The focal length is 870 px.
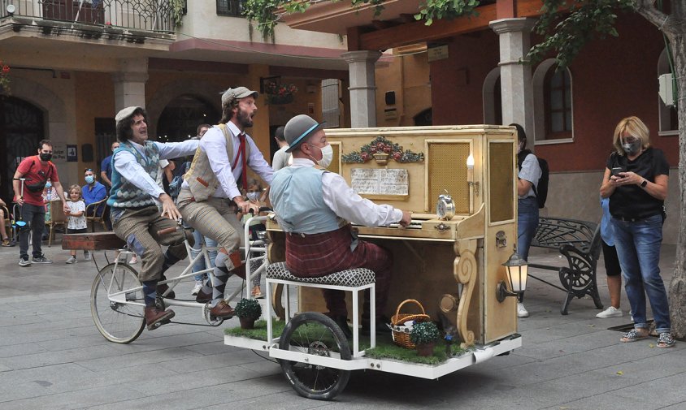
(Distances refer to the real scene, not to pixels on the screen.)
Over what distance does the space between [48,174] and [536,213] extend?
27.7 ft

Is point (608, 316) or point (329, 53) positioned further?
point (329, 53)

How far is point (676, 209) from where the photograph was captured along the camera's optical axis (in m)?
14.2

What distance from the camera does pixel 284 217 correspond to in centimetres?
570

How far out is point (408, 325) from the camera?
18.4 ft

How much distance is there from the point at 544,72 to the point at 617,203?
33.3 feet

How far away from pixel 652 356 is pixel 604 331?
103 cm

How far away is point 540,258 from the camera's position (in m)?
13.2

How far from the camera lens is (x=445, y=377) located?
6258 millimetres

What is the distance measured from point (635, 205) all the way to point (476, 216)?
196 cm

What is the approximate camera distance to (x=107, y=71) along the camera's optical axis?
20000 mm

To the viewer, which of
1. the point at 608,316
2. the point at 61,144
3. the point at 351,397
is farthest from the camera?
the point at 61,144

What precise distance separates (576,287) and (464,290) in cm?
361

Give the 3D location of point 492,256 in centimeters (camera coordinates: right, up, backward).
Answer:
(103, -35, -599)

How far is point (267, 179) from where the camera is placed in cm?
718

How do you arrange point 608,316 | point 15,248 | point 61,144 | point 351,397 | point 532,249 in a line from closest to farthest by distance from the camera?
1. point 351,397
2. point 608,316
3. point 532,249
4. point 15,248
5. point 61,144

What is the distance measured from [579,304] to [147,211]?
4.57m

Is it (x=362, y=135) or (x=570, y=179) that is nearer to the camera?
(x=362, y=135)

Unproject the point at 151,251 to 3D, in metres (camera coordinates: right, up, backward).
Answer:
(-1.59, -0.38, -7.25)

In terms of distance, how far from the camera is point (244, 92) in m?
7.07

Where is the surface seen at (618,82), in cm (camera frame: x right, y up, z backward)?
(483, 216, -1534)

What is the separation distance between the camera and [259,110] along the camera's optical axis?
23.2 meters

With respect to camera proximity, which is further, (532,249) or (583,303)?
(532,249)
